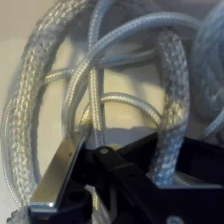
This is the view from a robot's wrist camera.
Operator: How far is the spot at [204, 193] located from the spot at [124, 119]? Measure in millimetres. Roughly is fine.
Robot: About 82 mm apart.
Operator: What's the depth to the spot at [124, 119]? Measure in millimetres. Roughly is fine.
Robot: Looks like 162 mm.
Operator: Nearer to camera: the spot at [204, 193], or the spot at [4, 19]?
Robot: That would be the spot at [204, 193].
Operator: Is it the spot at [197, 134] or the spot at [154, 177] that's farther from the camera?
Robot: The spot at [197, 134] is further.
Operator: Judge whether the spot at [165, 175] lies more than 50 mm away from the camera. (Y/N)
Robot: Y
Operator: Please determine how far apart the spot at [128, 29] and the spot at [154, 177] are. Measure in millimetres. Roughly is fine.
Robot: I get 88 mm.
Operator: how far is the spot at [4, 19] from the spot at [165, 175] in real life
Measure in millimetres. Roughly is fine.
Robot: ~151 mm
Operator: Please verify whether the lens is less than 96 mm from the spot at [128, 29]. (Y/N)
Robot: N
